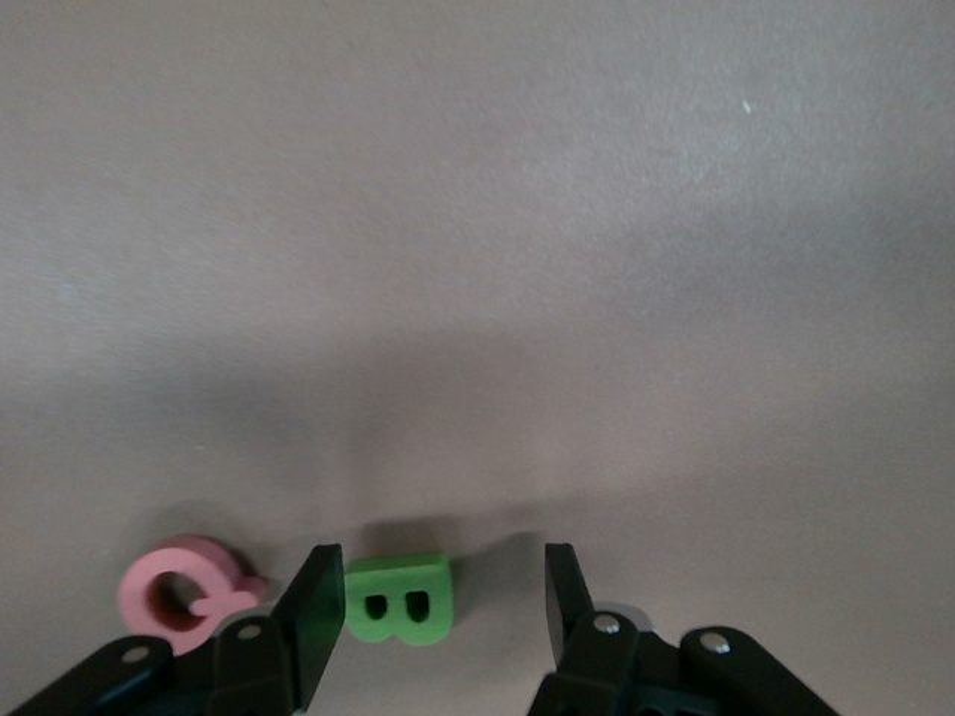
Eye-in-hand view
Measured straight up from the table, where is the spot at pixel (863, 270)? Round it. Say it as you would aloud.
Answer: zero centimetres
